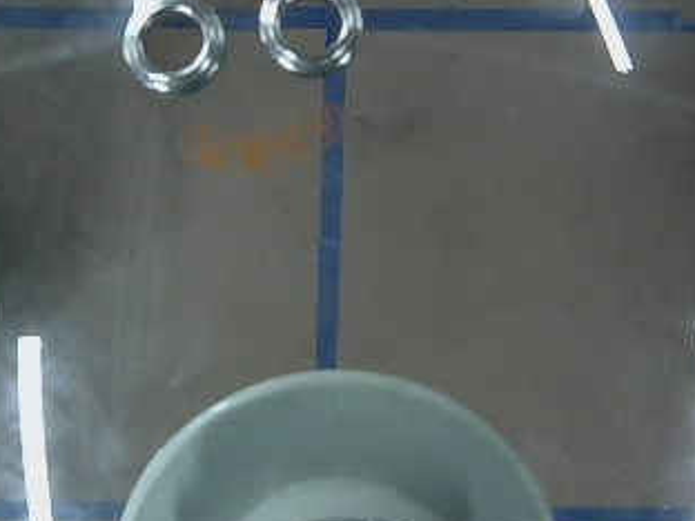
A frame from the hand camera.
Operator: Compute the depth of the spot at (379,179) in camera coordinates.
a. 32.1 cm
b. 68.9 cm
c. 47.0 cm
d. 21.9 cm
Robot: c.
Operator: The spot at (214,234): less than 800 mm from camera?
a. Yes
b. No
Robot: a.
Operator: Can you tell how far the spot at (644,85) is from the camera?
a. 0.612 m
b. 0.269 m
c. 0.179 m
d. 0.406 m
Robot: d.
